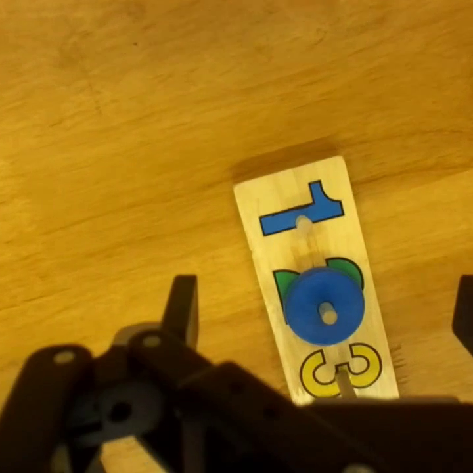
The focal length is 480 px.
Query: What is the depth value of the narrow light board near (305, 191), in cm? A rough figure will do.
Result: 23cm
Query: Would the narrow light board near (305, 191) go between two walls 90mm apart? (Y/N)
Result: Y
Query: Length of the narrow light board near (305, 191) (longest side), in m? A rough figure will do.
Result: 0.11m
